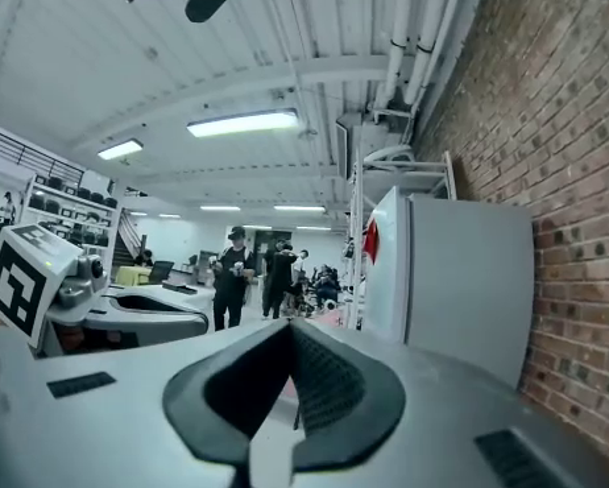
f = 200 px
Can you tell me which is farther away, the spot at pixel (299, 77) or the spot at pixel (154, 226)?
the spot at pixel (154, 226)
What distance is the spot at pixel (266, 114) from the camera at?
1.49 metres
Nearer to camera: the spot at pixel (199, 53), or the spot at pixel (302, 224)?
the spot at pixel (199, 53)
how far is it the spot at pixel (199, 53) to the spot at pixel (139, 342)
2.14 metres
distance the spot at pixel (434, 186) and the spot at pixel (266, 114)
1.49 metres
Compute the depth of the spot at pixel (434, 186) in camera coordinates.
1.26 metres
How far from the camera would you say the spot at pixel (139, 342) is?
0.13 metres
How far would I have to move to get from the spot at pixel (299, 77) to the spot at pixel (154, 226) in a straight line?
5.47 metres
